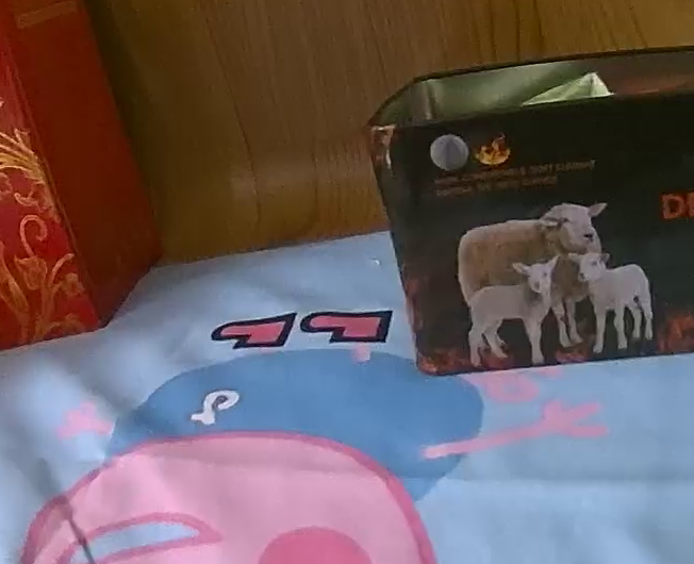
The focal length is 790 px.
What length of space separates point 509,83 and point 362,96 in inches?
4.46

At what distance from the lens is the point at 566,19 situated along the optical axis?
0.394 meters

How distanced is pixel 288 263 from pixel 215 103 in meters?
0.118

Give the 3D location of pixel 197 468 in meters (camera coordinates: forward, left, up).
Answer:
(0.235, 0.046, -0.056)

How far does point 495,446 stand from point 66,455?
0.482 feet

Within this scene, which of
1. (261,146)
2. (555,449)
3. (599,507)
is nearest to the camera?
(599,507)

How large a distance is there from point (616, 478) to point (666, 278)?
0.231 feet

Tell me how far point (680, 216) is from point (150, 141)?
1.060 feet

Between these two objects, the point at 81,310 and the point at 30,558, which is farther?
the point at 81,310

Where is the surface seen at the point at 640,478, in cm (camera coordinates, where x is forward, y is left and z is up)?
(18.5, -7.4, -4.8)

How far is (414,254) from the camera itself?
242mm

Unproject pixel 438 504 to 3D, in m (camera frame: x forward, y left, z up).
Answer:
(0.194, -0.023, -0.056)

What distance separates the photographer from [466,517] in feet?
0.612

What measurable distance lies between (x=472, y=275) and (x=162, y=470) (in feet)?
0.371

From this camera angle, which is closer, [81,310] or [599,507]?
[599,507]

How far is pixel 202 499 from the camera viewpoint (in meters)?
0.219

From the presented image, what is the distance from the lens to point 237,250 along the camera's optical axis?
46.2 cm

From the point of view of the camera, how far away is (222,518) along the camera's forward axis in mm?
209

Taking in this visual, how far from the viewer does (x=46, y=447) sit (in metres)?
0.267

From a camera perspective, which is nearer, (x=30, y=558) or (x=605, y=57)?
(x=30, y=558)

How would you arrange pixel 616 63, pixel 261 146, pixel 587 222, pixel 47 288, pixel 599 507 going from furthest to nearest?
pixel 261 146 > pixel 47 288 > pixel 616 63 > pixel 587 222 > pixel 599 507

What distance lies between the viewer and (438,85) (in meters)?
0.336

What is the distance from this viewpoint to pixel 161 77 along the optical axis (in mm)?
437
